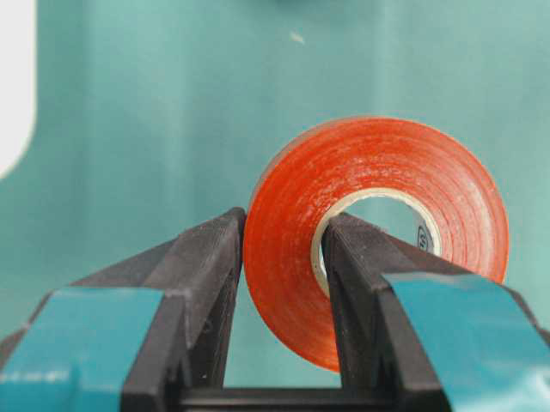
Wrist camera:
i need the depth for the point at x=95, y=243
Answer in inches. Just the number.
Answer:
9.0
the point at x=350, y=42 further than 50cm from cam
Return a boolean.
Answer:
False
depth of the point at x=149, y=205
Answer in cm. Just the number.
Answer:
23.1
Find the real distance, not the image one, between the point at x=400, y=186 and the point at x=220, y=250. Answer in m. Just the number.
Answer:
0.046
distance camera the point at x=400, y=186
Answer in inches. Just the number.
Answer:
5.1
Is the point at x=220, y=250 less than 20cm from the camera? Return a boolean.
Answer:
True
